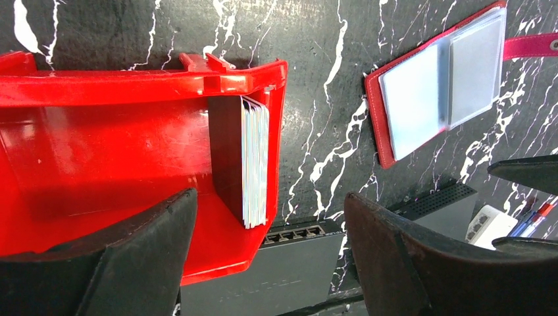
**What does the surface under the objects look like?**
Black with white marble-like veins

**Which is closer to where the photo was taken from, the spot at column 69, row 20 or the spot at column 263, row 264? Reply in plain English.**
It looks like the spot at column 69, row 20 is nearer.

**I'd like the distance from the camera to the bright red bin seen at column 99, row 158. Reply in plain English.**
19.1 cm or so.

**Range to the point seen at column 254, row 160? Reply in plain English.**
Roughly 17.3 cm from the viewpoint.

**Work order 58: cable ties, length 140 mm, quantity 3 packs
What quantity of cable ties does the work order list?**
The work order lists 3 packs of cable ties.

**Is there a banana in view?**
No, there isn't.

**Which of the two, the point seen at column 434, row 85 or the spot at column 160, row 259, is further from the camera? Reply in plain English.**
It's the point seen at column 434, row 85.

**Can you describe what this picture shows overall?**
A bright red open container sits on the left, with a thin upright stack with pale edges against its inner side. At the upper right is a flat red item with white rectangular pieces on it, and some pens are at the right edge. Dark gripper fingers reach in from the bottom and the right, over a black surface with white veins.

